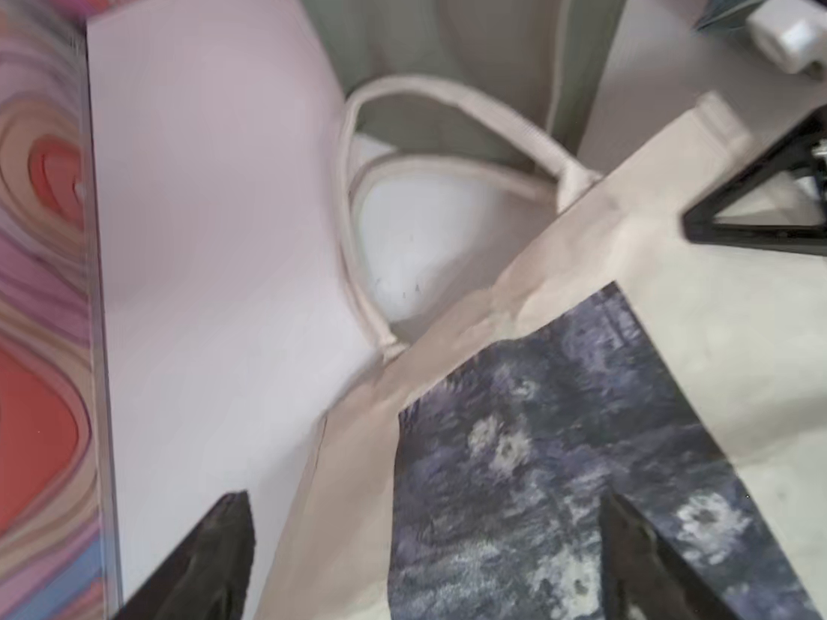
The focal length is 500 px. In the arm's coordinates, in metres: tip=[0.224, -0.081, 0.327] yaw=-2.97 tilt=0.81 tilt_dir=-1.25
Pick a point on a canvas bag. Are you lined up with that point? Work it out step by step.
Canvas bag: at (737, 383)
Where the gripper would land if it went straight down: (474, 460)
Error right in the image ≈ 0.123 m
Error up in the image ≈ 0.032 m
Image right, in the arm's axes = (cos(yaw), sin(yaw)) = (cos(-2.97), sin(-2.97)) = (-0.985, -0.171)
Image up, in the arm's axes = (-sin(yaw), cos(yaw)) = (0.171, -0.985)
Move = error right × image right + error up × image up = 0.123 × (-0.985, -0.171) + 0.032 × (0.171, -0.985) = (-0.116, -0.053) m
Target = tip + move = (0.224, -0.081) + (-0.116, -0.053) = (0.108, -0.134) m
Distance to move = √((-0.116)² + (-0.053)²) = 0.128 m
Lined up (within 0.02 m)? 0.128 ≥ 0.02, so no
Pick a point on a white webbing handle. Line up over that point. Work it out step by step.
White webbing handle: at (456, 95)
Where the gripper would land if it went straight down: (474, 460)
Error right in the image ≈ -0.004 m
Error up in the image ≈ 0.228 m
Image right, in the arm's axes = (cos(yaw), sin(yaw)) = (cos(-2.97), sin(-2.97)) = (-0.985, -0.171)
Image up, in the arm's axes = (-sin(yaw), cos(yaw)) = (0.171, -0.985)
Move = error right × image right + error up × image up = -0.004 × (-0.985, -0.171) + 0.228 × (0.171, -0.985) = (0.043, -0.224) m
Target = tip + move = (0.224, -0.081) + (0.043, -0.224) = (0.267, -0.305) m
Distance to move = √(0.043² + (-0.224)²) = 0.228 m
Already lined up (within 0.02 m)? 0.228 ≥ 0.02, so no
